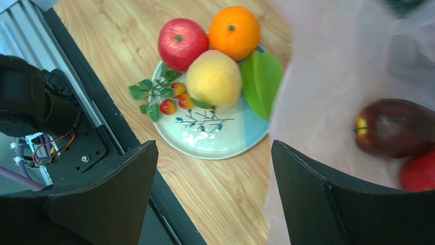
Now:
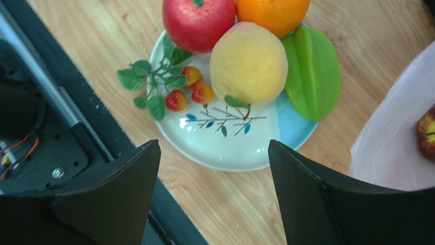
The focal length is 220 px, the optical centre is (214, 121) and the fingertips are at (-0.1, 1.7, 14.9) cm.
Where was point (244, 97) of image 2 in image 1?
[206, 100]
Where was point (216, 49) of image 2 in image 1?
[189, 69]
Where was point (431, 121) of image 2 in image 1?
[359, 118]
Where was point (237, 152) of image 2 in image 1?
[211, 145]
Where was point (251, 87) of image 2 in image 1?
[210, 92]
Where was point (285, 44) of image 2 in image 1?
[244, 64]
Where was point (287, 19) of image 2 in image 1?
[240, 46]
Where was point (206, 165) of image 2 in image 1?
[189, 154]
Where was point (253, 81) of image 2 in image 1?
[210, 88]
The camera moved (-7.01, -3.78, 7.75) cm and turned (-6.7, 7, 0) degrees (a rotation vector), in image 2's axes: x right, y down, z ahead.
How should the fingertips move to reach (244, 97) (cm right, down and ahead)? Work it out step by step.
Match in image 1: (206, 100)
Lens distortion: small
With the camera's turn undone = (206, 100) rotated by (6.7, -7, 0) degrees = (178, 73)
Shift in x = 178 - 244 = -66 px
Pixels from centre = 178 - 214 = -36 px
Depth = (focal length · move right - pixels from centre · move ahead) / shift = (220 · (-7.01) - (-36) · 7.75) / (-66) = (-1542.2 - (-279)) / (-66) = -1263.2 / (-66) = 19.1 cm
Right of the camera = (x - centre x) · depth / focal length = (244 - 214) · 19.1 / 220 = 2.6 cm
Down from the camera = (y - centre y) · depth / focal length = (97 - 121) · 19.1 / 220 = -2.1 cm
From the fingertips = (right, down, depth) - fingertips = (2.6, -2.1, 19.1) - (-0.1, 1.7, 14.9) = (2.7, -3.8, 4.2) cm
Between the fingers? no
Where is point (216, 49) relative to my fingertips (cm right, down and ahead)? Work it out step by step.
Match in image 1: (189, 69)
Lens distortion: small
With the camera's turn undone = (189, 69) rotated by (6.7, -7, 0) degrees = (160, 39)
Shift in x = 160 - 216 = -56 px
Pixels from centre = 160 - 214 = -54 px
Depth = (focal length · move right - pixels from centre · move ahead) / shift = (220 · (-7.01) - (-54) · 7.75) / (-56) = (-1542.2 - (-418.5)) / (-56) = -1123.7 / (-56) = 20.1 cm
Right of the camera = (x - centre x) · depth / focal length = (216 - 214) · 20.1 / 220 = 0.2 cm
Down from the camera = (y - centre y) · depth / focal length = (49 - 121) · 20.1 / 220 = -6.6 cm
From the fingertips = (right, down, depth) - fingertips = (0.2, -6.6, 20.1) - (-0.1, 1.7, 14.9) = (0.3, -8.3, 5.2) cm
Between the fingers? no
